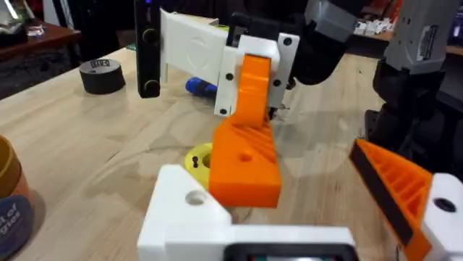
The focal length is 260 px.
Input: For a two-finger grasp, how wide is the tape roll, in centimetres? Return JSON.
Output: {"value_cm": 8.3}
